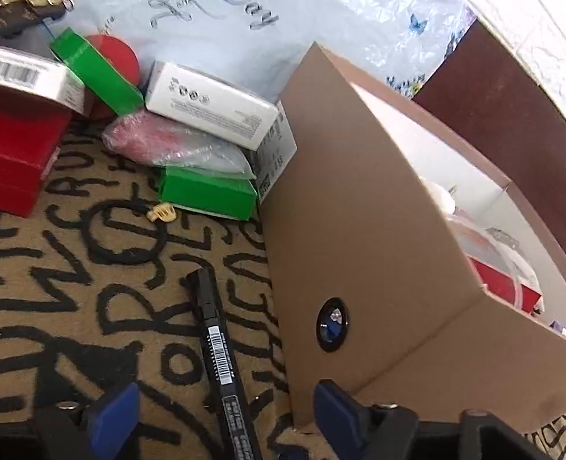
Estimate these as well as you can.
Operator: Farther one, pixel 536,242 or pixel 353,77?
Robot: Pixel 536,242
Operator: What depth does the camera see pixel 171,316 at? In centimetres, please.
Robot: Approximately 19.7 cm
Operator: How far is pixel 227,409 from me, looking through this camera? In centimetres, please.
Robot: Approximately 16.0 cm
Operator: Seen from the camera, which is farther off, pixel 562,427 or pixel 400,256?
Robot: Pixel 562,427
